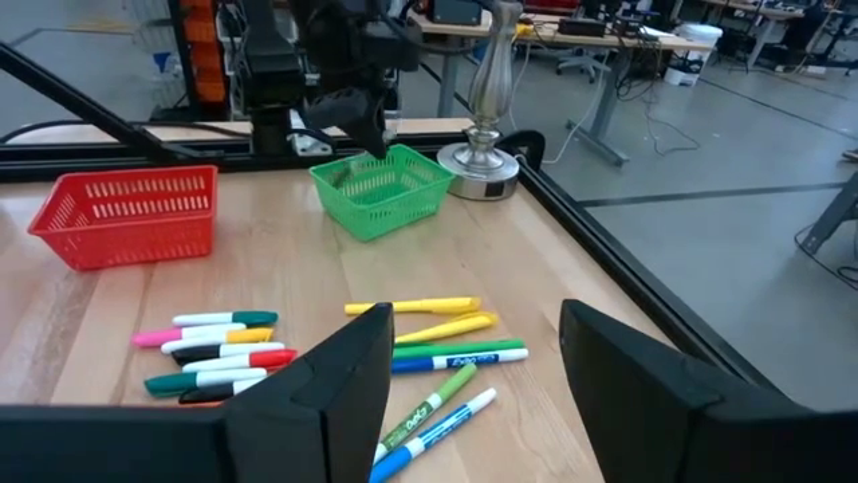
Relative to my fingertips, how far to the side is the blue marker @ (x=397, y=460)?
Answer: left by 1.3 in
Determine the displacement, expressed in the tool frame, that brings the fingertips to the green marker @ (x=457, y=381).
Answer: right by 0.4 in, then down by 7.0 in, then forward by 7.9 in
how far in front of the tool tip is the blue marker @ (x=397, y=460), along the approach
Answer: about 5.2 in
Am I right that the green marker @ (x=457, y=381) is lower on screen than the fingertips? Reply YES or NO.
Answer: YES
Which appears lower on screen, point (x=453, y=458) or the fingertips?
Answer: point (x=453, y=458)
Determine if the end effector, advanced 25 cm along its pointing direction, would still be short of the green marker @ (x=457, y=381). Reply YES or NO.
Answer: NO
